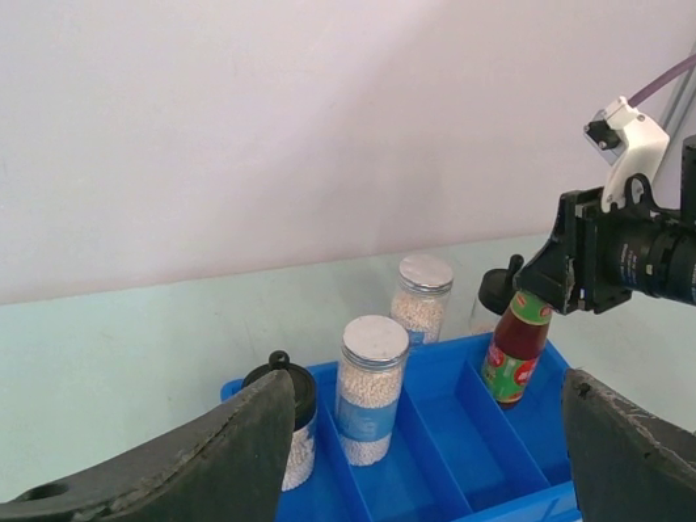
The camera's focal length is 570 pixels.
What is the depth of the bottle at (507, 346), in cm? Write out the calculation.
True size ≈ 5.0 cm
Endpoints: (491, 340), (537, 359)
Size in the image = √((537 − 491)² + (359 − 340)²) = 50 px
Distance = focal length × true size / size in the image = 570 × 5.0 / 50 = 57.0 cm
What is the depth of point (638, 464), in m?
0.095
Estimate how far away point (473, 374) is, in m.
0.604
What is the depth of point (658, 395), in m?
0.720
